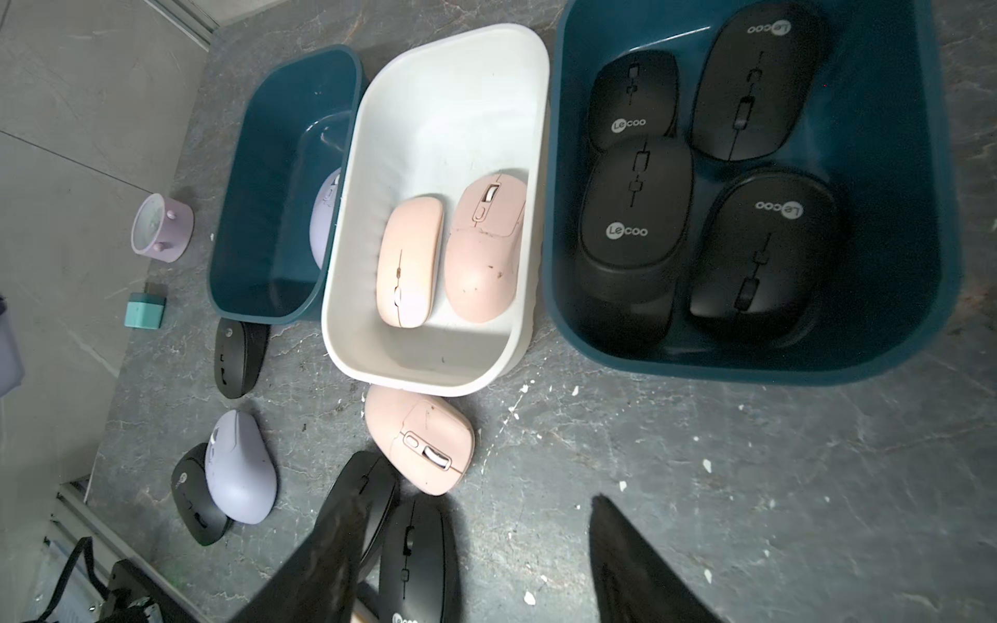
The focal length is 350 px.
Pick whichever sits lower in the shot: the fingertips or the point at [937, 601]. In the shot, the point at [937, 601] appears lower than the fingertips.
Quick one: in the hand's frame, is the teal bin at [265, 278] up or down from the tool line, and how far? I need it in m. You'd move 0.052m down.
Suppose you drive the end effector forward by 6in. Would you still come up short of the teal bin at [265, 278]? Yes.
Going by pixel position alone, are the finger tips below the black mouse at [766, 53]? Yes.
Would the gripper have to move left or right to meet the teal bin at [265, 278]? Going by the photo, left.
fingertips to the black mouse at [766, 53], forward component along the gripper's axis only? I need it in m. Around 0.183m to go.
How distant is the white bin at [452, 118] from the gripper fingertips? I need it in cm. roughly 30.3cm
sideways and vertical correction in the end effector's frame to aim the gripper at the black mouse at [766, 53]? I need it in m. The gripper should go 0.165m right and 0.123m up.
